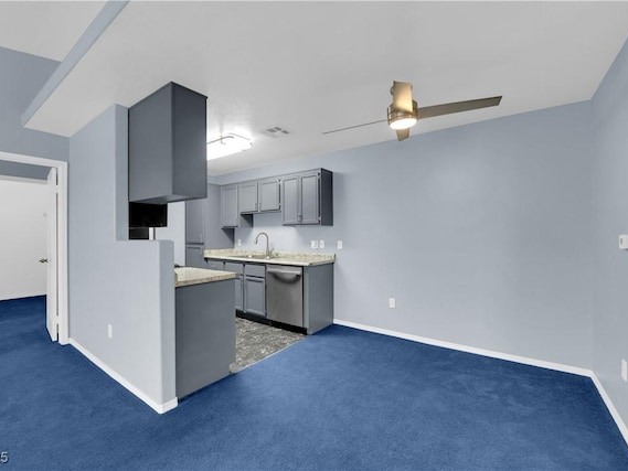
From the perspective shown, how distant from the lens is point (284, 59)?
1962 mm

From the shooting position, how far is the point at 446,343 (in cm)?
346

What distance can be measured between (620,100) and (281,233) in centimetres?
386

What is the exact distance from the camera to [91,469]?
157cm

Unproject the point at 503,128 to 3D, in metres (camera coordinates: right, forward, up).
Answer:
(1.89, 3.12, 1.07)

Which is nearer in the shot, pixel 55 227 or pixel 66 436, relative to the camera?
pixel 66 436

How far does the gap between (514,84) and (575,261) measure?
1661mm

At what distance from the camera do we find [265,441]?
6.04 feet

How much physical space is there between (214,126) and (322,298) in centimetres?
250

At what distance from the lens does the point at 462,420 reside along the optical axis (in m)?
2.12

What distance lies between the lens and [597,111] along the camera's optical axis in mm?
2559

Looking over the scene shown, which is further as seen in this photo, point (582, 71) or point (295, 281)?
point (295, 281)

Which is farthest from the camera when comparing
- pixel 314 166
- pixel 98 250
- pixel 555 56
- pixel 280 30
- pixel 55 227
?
pixel 314 166

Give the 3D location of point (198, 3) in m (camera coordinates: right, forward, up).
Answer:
(-0.57, 1.44, 1.13)

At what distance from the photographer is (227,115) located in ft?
9.37

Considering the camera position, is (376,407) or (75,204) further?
(75,204)

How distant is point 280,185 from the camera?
14.9 feet

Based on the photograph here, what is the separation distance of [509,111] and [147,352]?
382cm

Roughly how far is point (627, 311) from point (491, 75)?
1793 millimetres

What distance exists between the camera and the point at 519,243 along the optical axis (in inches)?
120

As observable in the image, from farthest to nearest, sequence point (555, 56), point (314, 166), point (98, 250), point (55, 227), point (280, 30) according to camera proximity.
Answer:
point (314, 166)
point (55, 227)
point (98, 250)
point (555, 56)
point (280, 30)

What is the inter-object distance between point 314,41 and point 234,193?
369 centimetres

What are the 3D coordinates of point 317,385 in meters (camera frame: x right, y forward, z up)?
(0.02, 2.55, -1.26)
